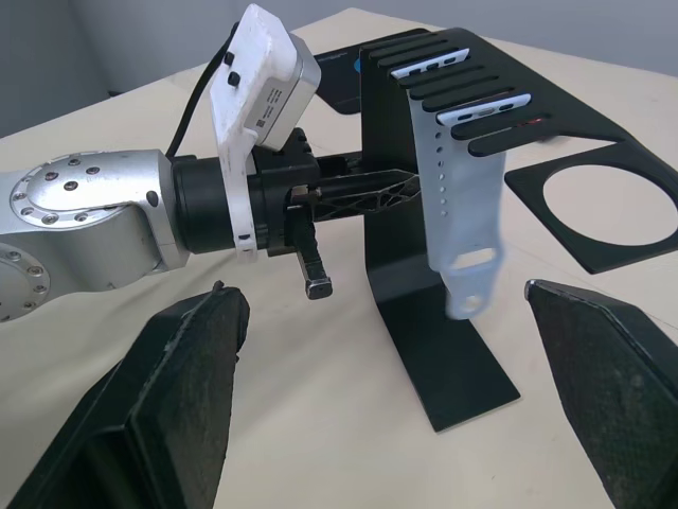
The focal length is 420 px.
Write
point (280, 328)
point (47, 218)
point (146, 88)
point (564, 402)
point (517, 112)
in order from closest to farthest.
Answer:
point (564, 402), point (517, 112), point (47, 218), point (280, 328), point (146, 88)

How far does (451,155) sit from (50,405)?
0.912 ft

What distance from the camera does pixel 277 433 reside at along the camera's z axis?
23.4cm

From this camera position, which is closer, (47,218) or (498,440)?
(47,218)

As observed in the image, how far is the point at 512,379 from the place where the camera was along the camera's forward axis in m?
0.248

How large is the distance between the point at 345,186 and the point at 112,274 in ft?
0.385

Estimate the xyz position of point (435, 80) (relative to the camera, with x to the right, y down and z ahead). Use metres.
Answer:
(0.036, -0.064, 0.158)

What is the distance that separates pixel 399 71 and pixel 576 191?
0.280 metres

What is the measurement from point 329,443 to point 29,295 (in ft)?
0.548

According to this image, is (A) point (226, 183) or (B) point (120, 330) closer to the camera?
(A) point (226, 183)

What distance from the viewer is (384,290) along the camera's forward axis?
0.982ft

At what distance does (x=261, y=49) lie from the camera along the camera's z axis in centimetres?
15.4

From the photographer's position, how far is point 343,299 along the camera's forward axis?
0.987 ft

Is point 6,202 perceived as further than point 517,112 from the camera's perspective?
Yes

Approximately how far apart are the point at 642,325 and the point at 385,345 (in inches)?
8.26

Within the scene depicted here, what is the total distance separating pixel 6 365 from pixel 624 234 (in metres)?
0.465

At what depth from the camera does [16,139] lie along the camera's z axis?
0.521m

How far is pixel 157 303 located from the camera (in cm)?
30.9

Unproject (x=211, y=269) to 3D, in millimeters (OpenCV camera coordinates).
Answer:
(-102, 16, 330)

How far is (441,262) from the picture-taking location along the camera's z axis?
0.630 ft

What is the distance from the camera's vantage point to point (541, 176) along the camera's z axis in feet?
1.268

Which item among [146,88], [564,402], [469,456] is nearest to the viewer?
[564,402]

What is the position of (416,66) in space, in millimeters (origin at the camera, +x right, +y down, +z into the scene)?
(30, -72, 164)
